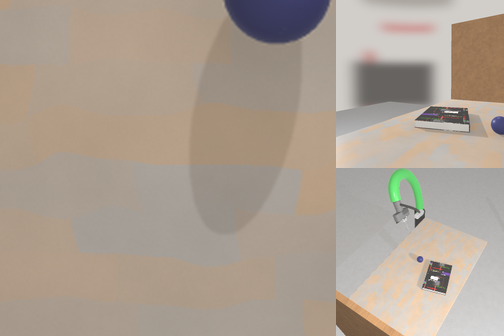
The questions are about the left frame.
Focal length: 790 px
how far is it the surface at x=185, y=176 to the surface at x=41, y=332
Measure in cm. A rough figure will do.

9 centimeters.

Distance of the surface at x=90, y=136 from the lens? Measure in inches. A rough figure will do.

13 inches.

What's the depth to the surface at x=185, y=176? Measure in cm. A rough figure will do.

34 centimeters.

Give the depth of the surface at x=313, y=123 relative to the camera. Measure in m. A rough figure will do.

0.33 meters.

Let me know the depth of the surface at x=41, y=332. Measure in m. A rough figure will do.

0.34 meters.

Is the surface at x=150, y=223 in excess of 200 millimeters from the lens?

Yep.

